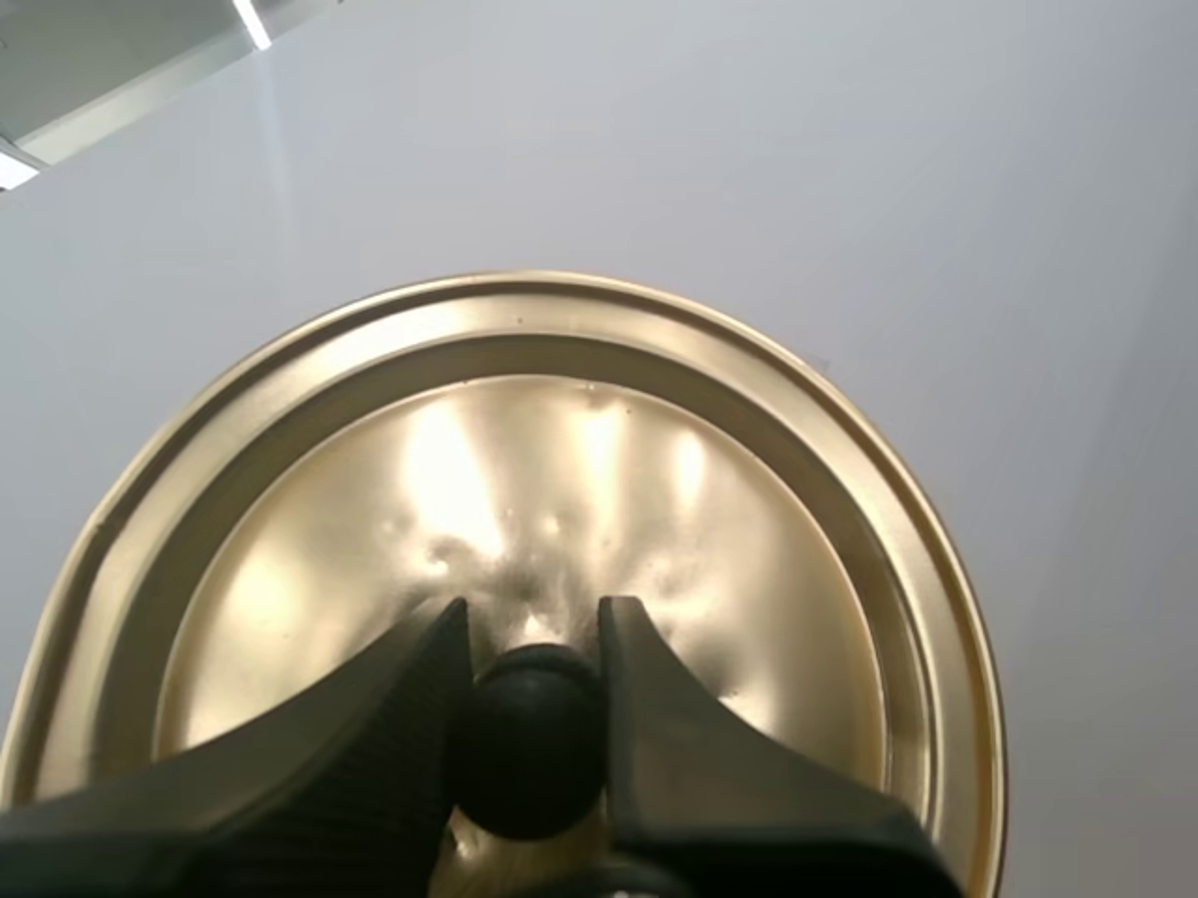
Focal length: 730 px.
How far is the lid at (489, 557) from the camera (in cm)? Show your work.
Physical span ≈ 16.1 cm
Opposite edges: (90, 520), (973, 602)
Span in pixels = √((973 − 90)² + (602 − 520)²) = 887 px
Depth = focal length × physical span / span in pixels = 730 × 16.1 / 887 = 13.3 cm
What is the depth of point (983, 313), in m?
0.42
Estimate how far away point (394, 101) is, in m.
0.42
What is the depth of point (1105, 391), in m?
0.44
